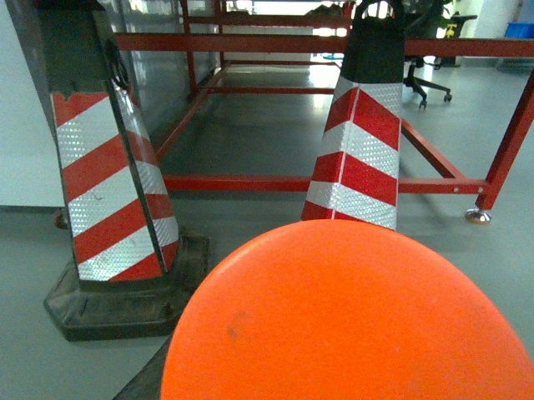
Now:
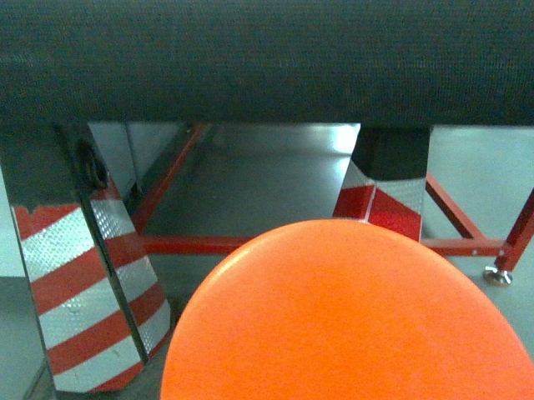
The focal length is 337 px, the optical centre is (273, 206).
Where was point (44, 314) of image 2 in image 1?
[73, 201]
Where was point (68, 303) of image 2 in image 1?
[94, 190]
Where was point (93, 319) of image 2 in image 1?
[114, 207]
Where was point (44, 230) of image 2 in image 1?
[77, 117]
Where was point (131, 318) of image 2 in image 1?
[147, 209]
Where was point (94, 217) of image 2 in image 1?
[118, 107]
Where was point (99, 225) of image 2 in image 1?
[122, 116]
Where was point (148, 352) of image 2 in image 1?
[160, 246]
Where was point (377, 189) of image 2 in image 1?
[360, 91]
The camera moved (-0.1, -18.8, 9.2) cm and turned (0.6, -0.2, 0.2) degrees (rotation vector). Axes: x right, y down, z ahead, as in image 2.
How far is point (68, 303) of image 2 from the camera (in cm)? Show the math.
Same point in image 1: (94, 190)
Lens distortion: small
Corrected for the turn = (94, 190) rotated by (-0.6, 0.2, -0.2) degrees = (96, 194)
Parallax in y = 194 - 303 = -109 px
Pixels from centre = 194 - 206 = -12 px
Depth = (focal length * move down - pixels from centre * move ahead) / parallax = (337 * (-18.8) - (-12) * 9.2) / (-109) = (-6335.6 - (-110.4)) / (-109) = -6225.2 / (-109) = 57.1 cm
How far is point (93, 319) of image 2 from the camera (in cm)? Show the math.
Same point in image 1: (114, 207)
Lens distortion: small
Corrected for the turn = (114, 207) rotated by (-0.6, 0.2, -0.2) degrees = (115, 211)
Parallax in y = 211 - 319 = -108 px
Pixels from centre = 211 - 206 = 5 px
Depth = (focal length * move down - pixels from centre * move ahead) / parallax = (337 * (-18.8) - 5 * 9.2) / (-108) = (-6335.6 - 46) / (-108) = -6381.6 / (-108) = 59.1 cm
